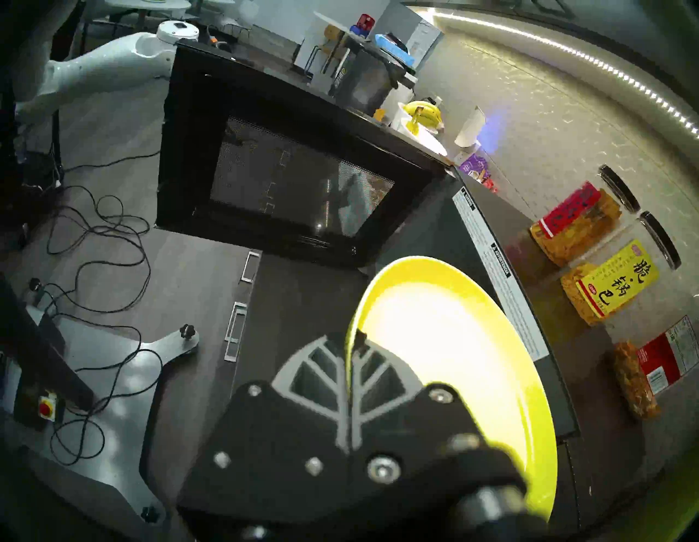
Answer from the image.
Input: How far is the surface at (448, 52) from where the picture was taken (feet)? Digits only.
Output: 4.4
Input: How far is the surface at (570, 352) from where the picture was taken (feet)? Digits only.
Output: 0.8
Input: How far is the surface at (259, 38) from where the picture was taken (feet)? Digits only.
Output: 12.4
Input: How far is the surface at (260, 62) from where the picture was taken (feet)? Digits only.
Output: 11.9
Input: How far is the surface at (178, 147) from where the picture was taken (feet)? Digits only.
Output: 1.1
Input: How far is the surface at (120, 224) from where the picture was taken (feet)? Digits only.
Output: 4.1
Input: The surface at (260, 62) and the surface at (178, 147): distance (feet)? Digits only.
Output: 14.9
